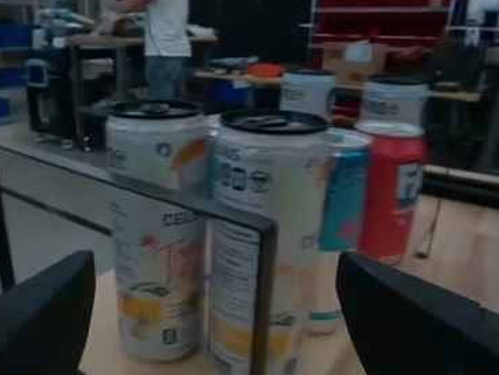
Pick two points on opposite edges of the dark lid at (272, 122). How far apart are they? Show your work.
Real span ≈ 5.2 cm
Edges: (222, 122), (327, 122)
Span in pixels = 327 − 222 = 105 px
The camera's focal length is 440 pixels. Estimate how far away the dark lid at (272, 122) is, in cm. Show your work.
Depth = focal length × real span ÷ span in pixels = 440 × 5.2 ÷ 105 = 21.8 cm
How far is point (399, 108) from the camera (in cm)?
40.0
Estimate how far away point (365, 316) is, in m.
0.094
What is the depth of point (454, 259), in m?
0.505
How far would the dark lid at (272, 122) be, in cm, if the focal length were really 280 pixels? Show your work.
Depth = focal length × real span ÷ span in pixels = 280 × 5.2 ÷ 105 = 13.9 cm
